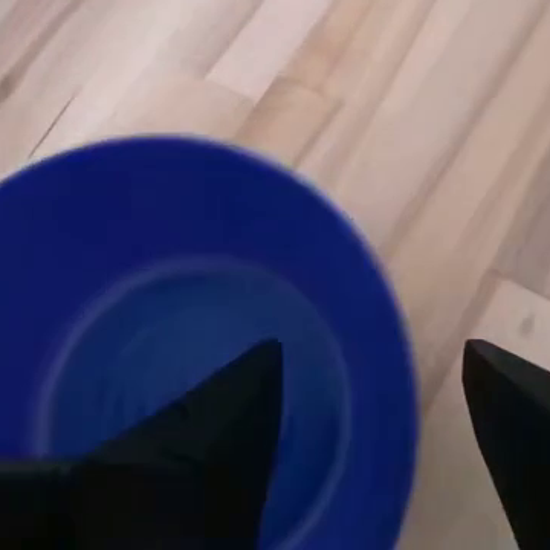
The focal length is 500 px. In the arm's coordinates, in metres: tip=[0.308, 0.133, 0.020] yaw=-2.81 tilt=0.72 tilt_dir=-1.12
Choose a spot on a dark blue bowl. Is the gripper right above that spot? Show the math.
Dark blue bowl: at (130, 323)
Where the gripper would land: (379, 388)
Offset right in the picture ≈ -0.066 m
Offset up in the picture ≈ 0.015 m
Picture right, in the arm's axes = (cos(yaw), sin(yaw)) = (cos(-2.81), sin(-2.81)) = (-0.946, -0.326)
Picture up, in the arm's axes = (-sin(yaw), cos(yaw)) = (0.326, -0.946)
Move = offset right * picture right + offset up * picture up = -0.066 * (-0.946, -0.326) + 0.015 * (0.326, -0.946) = (0.067, 0.007) m
Goal = tip + move = (0.308, 0.133) + (0.067, 0.007) = (0.375, 0.140) m
Distance to move = sqrt(0.067^2 + 0.007^2) = 0.067 m
Lined up (within 0.02 m)? 0.067 >= 0.02, so no
